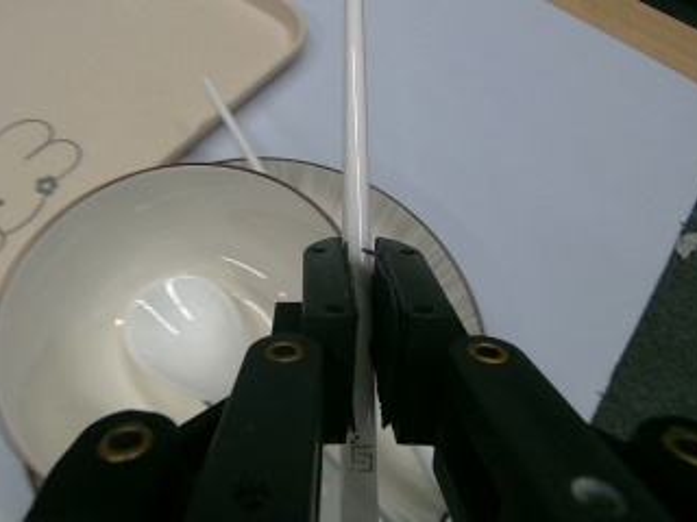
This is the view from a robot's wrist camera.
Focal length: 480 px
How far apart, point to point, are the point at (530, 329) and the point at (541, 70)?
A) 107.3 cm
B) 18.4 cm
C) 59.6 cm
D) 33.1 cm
B
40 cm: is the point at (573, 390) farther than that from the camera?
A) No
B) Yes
A
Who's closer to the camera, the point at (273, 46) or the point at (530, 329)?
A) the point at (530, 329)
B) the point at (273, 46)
A
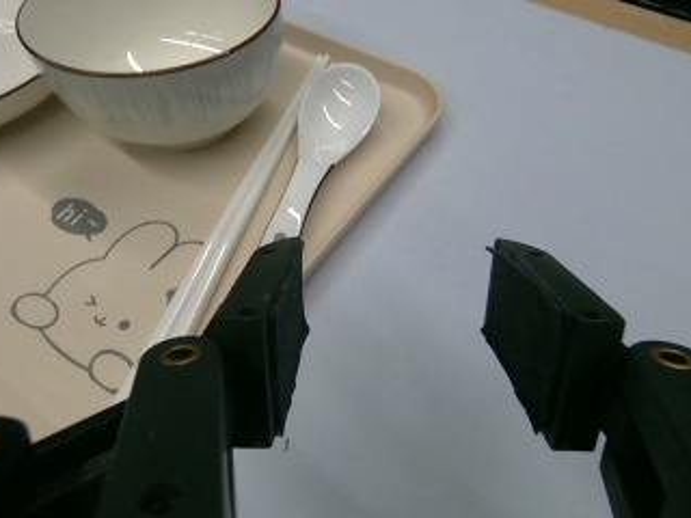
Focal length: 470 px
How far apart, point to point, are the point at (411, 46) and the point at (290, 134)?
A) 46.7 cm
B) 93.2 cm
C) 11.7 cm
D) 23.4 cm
C
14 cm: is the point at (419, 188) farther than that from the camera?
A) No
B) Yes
B
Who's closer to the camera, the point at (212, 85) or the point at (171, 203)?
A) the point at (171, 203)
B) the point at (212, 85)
B
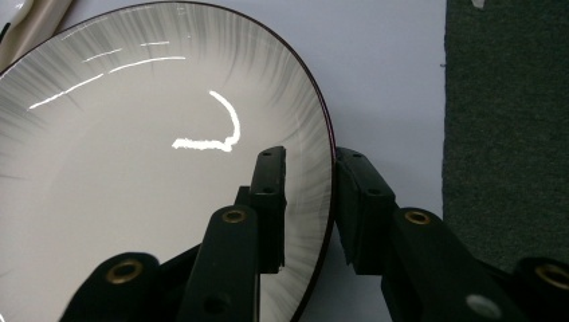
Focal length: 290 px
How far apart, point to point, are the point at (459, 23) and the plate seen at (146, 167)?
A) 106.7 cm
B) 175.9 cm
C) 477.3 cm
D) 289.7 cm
A
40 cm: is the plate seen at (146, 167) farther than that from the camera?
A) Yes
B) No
B
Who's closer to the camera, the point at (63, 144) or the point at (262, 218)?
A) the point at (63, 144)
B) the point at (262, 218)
B
